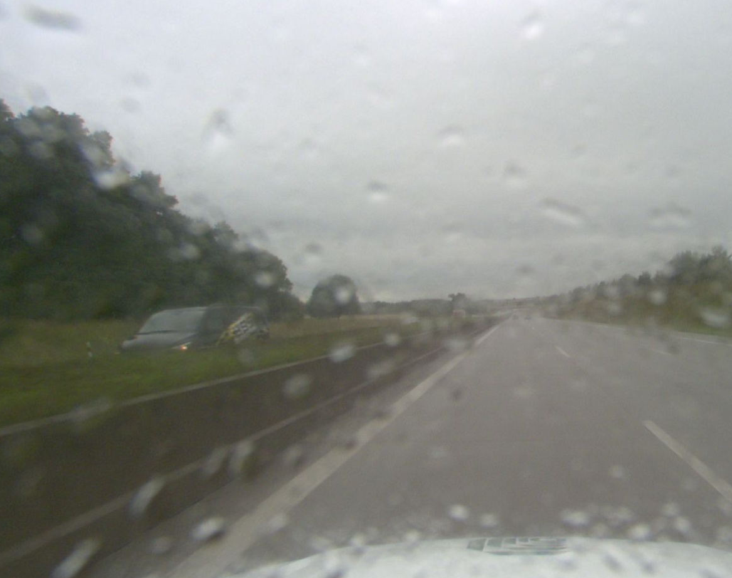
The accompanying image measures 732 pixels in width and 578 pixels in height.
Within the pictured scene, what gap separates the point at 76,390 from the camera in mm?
6113

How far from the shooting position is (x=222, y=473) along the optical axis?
5.79 metres

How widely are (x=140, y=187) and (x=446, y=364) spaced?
71.2m

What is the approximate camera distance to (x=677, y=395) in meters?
9.68

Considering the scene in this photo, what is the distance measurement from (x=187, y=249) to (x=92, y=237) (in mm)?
22987

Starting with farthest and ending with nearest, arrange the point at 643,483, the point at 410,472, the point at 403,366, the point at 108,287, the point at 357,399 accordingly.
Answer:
the point at 108,287, the point at 403,366, the point at 357,399, the point at 410,472, the point at 643,483

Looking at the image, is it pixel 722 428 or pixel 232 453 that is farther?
pixel 722 428

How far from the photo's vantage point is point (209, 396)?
235 inches

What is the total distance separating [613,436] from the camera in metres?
6.80

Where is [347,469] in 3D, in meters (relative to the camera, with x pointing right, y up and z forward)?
(-0.13, -1.79, 6.25)

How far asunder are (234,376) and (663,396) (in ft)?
22.9

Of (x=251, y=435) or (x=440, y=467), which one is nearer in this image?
(x=440, y=467)

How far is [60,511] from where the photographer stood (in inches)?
162

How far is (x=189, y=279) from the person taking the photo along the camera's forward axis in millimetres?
71462

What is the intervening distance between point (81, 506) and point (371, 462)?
2.70m

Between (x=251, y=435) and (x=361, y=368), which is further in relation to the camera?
(x=361, y=368)

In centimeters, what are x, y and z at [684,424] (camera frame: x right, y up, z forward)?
(415, -175, 717)

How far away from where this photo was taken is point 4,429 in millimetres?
4082

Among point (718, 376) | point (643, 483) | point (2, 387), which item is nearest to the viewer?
point (643, 483)

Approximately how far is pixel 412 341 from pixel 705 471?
11640 mm

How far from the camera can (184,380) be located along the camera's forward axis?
6095 millimetres

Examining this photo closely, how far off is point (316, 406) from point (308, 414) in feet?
1.92

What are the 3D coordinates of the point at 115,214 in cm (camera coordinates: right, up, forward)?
(-2259, 695, 6573)
